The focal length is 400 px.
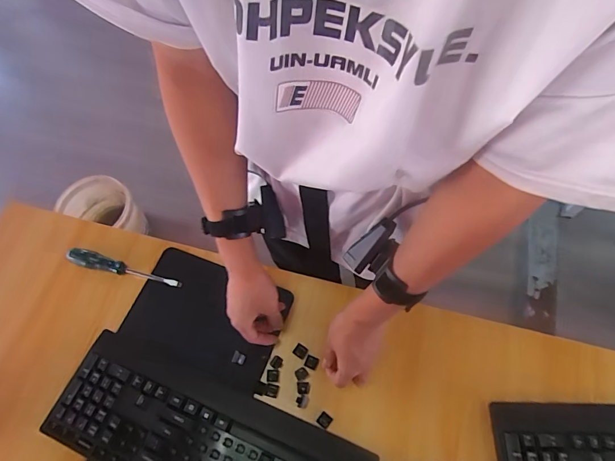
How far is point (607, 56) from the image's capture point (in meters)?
0.224

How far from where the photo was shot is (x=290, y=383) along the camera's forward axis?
22.51 inches

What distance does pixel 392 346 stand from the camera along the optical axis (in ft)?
1.925

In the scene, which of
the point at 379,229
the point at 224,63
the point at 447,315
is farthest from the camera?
the point at 447,315

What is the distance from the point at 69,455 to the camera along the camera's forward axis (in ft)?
1.783

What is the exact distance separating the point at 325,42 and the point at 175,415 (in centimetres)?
50.0

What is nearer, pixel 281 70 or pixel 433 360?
pixel 281 70

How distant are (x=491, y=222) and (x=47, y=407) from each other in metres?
0.618

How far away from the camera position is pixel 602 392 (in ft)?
1.766

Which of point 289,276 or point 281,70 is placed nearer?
point 281,70

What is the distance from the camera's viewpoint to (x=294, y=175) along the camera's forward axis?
37.9 centimetres

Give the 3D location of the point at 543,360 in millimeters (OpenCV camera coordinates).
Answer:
(331, 184, 563)

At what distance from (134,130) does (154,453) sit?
180.9 cm

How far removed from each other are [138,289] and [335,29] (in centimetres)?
52.8

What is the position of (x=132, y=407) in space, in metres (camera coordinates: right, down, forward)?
(-0.242, 0.245, 0.554)

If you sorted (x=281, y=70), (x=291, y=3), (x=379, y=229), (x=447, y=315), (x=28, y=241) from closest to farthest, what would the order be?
(x=291, y=3) → (x=281, y=70) → (x=379, y=229) → (x=447, y=315) → (x=28, y=241)

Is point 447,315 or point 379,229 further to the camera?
point 447,315

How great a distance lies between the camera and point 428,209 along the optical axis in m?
0.403

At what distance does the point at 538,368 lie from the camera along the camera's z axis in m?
0.559

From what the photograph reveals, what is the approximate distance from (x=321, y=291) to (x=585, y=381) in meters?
0.383

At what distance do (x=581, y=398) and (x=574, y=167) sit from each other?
41.8 cm

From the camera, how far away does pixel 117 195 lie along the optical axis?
4.905ft

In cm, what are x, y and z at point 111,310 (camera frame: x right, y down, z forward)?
(-31.2, 12.8, 63.6)
